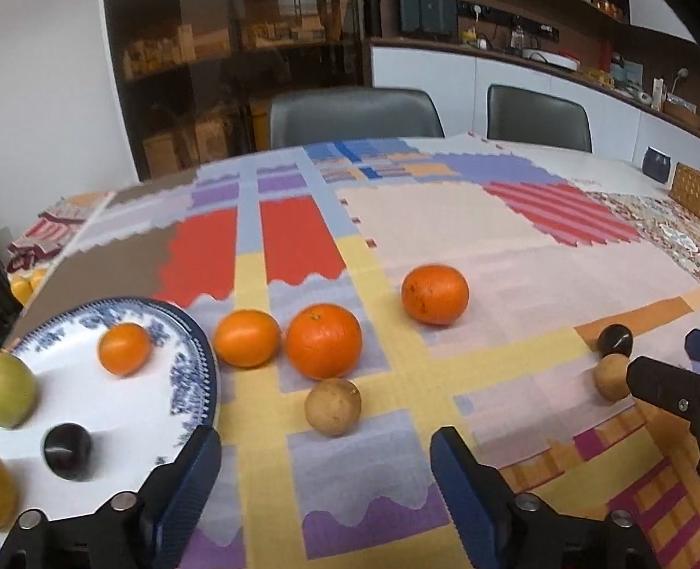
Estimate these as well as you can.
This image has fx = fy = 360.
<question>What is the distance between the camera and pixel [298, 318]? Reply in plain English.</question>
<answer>The estimated depth of pixel [298, 318] from the camera is 17.6 centimeters.</answer>
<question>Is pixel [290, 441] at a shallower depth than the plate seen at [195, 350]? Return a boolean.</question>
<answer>true</answer>
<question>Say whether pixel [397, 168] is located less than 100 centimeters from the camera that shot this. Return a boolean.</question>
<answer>true</answer>
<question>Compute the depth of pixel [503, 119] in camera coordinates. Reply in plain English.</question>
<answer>Seen from the camera, pixel [503, 119] lies at a depth of 83.9 centimeters.</answer>
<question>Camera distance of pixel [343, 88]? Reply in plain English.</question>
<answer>The distance between the lens and pixel [343, 88] is 66.9 centimeters.</answer>
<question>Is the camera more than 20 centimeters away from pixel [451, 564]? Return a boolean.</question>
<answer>false</answer>
